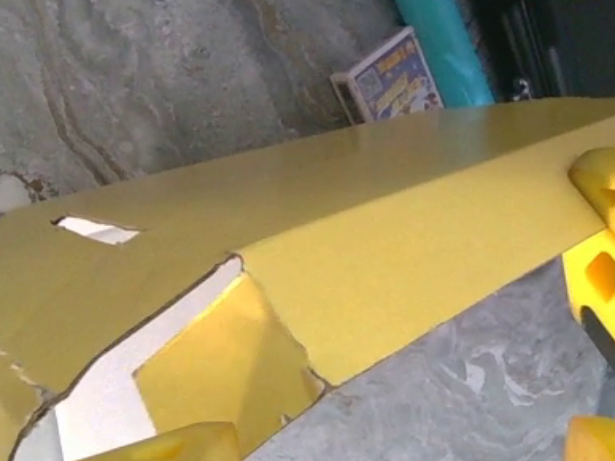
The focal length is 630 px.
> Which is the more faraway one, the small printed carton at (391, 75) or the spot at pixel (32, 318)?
The small printed carton at (391, 75), it's more distant.
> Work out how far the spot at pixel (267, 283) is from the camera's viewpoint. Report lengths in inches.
4.1 inches, roughly.
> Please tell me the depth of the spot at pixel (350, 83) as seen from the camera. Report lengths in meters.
0.348 meters from the camera.
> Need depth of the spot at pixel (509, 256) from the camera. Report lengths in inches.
Approximately 5.0 inches.
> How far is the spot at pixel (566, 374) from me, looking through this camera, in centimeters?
Its depth is about 58.5 centimeters.
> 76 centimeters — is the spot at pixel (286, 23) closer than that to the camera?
yep
